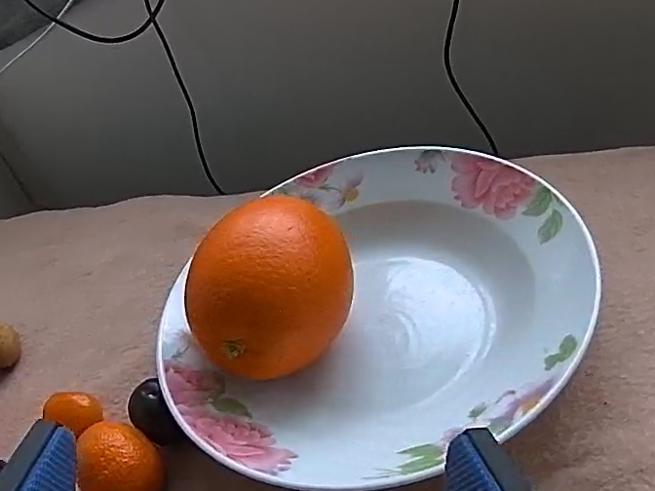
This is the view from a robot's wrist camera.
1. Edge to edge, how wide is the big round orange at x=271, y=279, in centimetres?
6.0 cm
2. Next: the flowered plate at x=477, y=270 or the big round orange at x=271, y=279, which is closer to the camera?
the big round orange
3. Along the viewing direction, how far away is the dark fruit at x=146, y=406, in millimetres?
235 mm
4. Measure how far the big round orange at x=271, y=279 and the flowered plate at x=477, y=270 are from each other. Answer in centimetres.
9.8 cm
